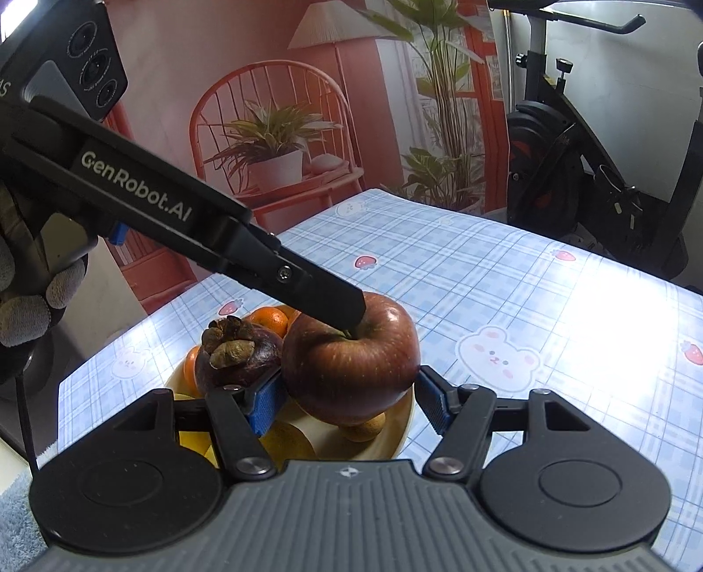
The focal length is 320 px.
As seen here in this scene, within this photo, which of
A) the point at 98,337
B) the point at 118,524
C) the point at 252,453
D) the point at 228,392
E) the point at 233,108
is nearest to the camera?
the point at 118,524

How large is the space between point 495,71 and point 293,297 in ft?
3.291

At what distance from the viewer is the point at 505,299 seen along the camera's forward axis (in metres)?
0.262

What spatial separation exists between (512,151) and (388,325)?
1074 mm

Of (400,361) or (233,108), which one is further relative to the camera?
(233,108)

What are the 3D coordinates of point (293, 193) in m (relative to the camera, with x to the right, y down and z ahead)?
(-0.134, -0.253, 0.795)

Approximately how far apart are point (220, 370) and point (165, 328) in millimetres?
242

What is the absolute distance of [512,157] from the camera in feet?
3.082

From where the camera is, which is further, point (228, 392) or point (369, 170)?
point (369, 170)

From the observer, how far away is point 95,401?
0.262m

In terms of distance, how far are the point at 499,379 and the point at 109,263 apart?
1.164 meters

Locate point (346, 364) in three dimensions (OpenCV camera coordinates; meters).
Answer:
(0.000, 0.025, 0.118)

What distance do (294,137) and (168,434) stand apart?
778mm

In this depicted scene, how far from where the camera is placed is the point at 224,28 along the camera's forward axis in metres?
0.525

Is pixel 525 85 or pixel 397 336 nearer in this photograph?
pixel 397 336

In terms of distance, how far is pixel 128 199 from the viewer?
0.210 ft

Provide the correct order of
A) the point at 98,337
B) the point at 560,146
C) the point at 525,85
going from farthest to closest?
the point at 98,337, the point at 525,85, the point at 560,146

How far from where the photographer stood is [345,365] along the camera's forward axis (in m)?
0.118

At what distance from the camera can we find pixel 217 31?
525mm

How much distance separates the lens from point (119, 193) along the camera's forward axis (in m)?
0.062

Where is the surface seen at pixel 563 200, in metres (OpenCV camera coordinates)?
(0.664, -0.289, 0.828)

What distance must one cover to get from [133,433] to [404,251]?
0.330m

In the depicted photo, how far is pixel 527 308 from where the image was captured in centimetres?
24.7
